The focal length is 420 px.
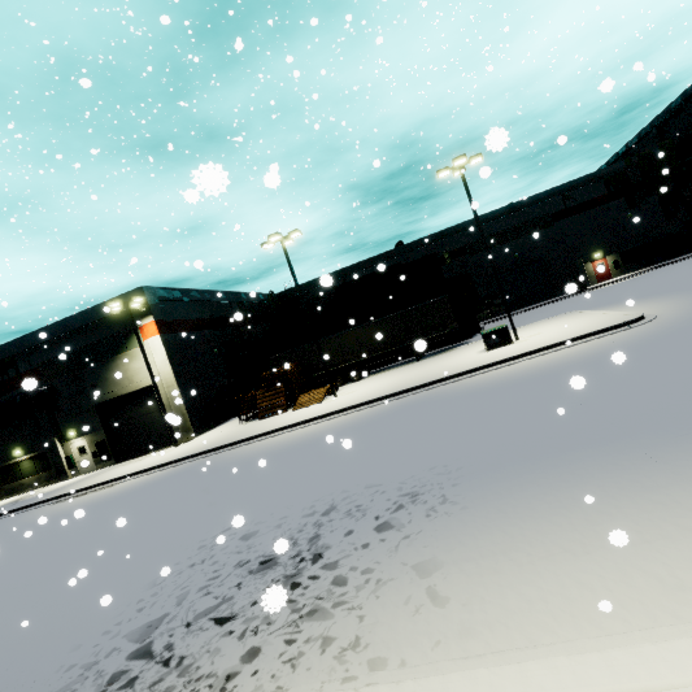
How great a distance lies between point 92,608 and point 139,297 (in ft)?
71.5

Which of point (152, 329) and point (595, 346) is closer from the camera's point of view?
point (595, 346)

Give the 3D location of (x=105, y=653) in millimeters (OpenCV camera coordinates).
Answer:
(-3570, 4610, 6488)

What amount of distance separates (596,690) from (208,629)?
203 inches

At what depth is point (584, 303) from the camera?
3063 centimetres

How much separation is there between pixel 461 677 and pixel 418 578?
202 centimetres

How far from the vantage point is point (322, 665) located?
4586mm

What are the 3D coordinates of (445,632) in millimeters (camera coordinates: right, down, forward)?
(1066, 3024, 4353)

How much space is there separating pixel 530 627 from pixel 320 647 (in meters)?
2.38

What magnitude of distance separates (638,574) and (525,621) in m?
1.28

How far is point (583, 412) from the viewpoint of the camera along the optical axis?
357 inches

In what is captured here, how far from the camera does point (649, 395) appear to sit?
340 inches

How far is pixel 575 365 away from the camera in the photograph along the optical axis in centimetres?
1337

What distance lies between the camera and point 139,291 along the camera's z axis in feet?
94.7

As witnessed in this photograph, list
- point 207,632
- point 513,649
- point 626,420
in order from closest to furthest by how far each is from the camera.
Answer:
point 513,649
point 207,632
point 626,420

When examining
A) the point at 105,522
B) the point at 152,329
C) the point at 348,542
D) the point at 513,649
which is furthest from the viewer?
the point at 152,329

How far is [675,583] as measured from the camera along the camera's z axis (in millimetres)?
3884

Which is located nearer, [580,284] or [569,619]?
[569,619]

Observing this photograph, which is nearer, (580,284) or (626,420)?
(626,420)

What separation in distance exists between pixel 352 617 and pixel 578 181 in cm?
4729

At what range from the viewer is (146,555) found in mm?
10177

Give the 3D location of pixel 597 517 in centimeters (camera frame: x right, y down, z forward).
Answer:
(331, 225, 529)

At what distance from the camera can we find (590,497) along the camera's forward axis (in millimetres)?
4914
